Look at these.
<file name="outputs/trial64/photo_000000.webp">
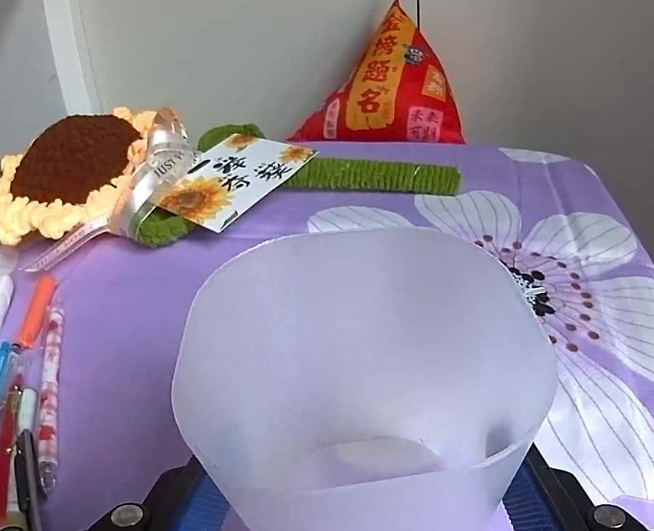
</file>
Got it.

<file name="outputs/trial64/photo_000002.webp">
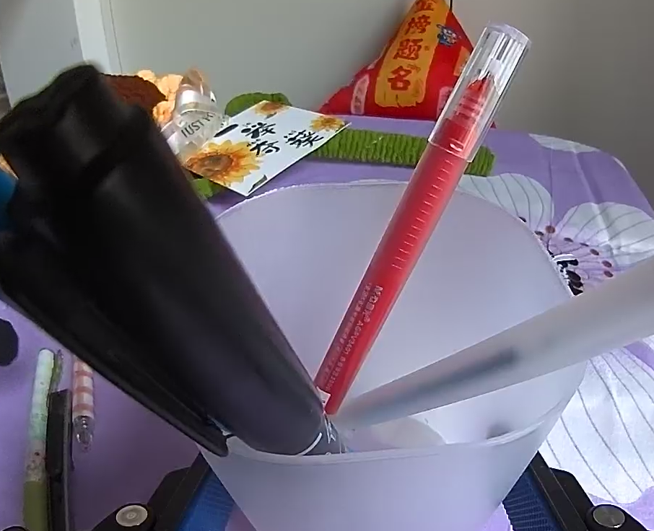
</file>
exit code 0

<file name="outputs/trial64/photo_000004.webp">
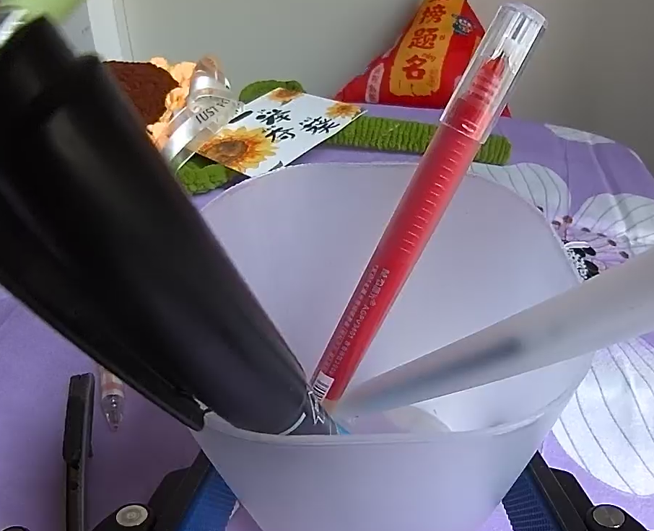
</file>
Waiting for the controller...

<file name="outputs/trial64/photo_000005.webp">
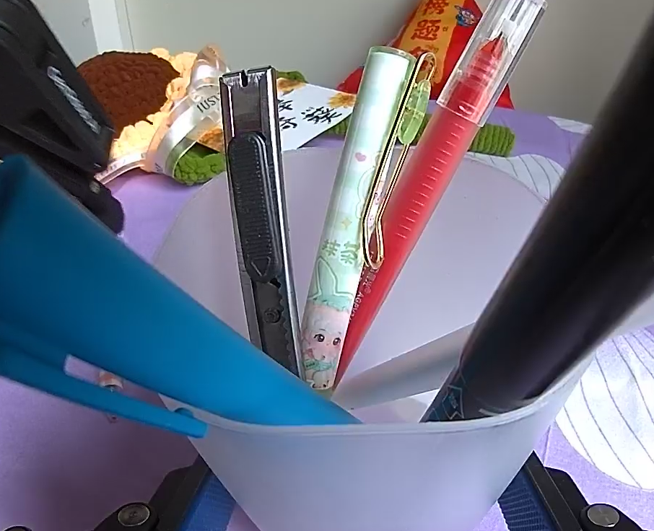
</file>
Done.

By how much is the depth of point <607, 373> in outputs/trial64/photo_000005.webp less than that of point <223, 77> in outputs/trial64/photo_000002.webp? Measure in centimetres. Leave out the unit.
46.3
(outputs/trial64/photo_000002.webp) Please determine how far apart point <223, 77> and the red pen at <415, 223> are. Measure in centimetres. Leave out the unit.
61.2
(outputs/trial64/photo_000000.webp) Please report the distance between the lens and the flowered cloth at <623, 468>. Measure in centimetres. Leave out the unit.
13.0
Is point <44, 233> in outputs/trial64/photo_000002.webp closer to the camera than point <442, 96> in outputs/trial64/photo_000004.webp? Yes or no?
Yes
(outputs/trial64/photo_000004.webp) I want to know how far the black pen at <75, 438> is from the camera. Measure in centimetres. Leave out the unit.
14.3
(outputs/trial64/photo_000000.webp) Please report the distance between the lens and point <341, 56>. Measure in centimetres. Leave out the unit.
54.8
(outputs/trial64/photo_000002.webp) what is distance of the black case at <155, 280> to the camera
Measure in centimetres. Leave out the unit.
4.2
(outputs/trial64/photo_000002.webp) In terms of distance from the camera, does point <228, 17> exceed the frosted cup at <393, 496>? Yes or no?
Yes
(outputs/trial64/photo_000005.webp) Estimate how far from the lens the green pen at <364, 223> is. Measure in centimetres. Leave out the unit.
8.7
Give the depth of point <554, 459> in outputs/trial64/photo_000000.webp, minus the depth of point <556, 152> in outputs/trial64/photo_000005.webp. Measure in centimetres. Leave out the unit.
-15.4
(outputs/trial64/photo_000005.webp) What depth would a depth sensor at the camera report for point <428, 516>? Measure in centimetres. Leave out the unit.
7.3
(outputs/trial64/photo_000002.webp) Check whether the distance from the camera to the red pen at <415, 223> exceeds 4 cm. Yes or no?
Yes
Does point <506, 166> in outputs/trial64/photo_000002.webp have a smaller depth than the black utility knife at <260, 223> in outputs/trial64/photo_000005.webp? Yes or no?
No
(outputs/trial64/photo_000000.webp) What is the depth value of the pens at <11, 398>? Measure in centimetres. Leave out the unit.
18.1
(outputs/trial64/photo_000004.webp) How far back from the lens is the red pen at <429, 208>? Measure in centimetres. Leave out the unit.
8.8
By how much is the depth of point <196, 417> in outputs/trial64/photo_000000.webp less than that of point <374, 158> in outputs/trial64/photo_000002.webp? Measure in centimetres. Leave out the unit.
22.6
